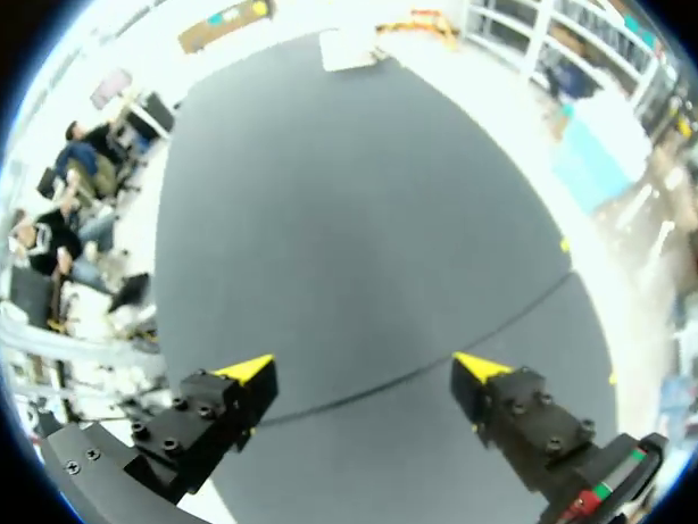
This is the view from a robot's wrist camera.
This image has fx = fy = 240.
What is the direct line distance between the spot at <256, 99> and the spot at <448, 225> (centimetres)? The estimated distance from the spot at <448, 225> to the spot at <256, 99> is 54.9 centimetres.
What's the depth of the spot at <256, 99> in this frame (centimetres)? The spot at <256, 99> has a depth from the camera of 48.2 centimetres.
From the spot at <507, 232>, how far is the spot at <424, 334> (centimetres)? The spot at <507, 232> and the spot at <424, 334> sit about 19.7 centimetres from each other.
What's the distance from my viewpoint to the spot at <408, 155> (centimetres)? The camera is separated from the spot at <408, 155> by 36.1 centimetres.
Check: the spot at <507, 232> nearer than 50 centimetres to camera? Yes
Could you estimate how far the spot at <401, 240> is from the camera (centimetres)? The range from the camera to the spot at <401, 240> is 31.3 centimetres.
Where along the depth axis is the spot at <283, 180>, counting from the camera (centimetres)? From where the picture was taken, the spot at <283, 180> is about 37.0 centimetres away.
